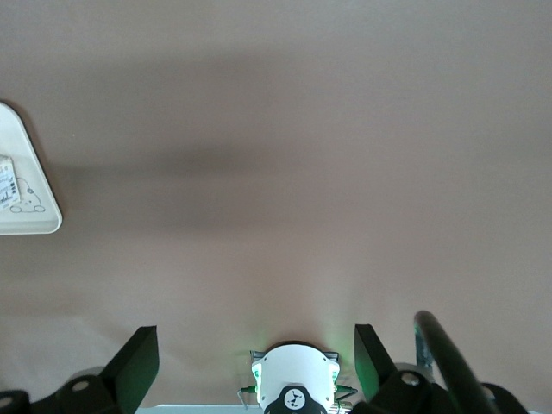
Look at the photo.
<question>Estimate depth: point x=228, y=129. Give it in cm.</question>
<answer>~47.6 centimetres.</answer>
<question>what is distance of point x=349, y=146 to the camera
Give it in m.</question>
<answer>~0.481 metres.</answer>
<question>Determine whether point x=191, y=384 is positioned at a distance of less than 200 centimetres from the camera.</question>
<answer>Yep.</answer>
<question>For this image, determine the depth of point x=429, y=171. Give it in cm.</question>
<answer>~49.5 centimetres.</answer>
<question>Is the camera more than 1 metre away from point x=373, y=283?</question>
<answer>Nope.</answer>
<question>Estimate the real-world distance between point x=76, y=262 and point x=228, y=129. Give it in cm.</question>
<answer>~39.0 centimetres.</answer>
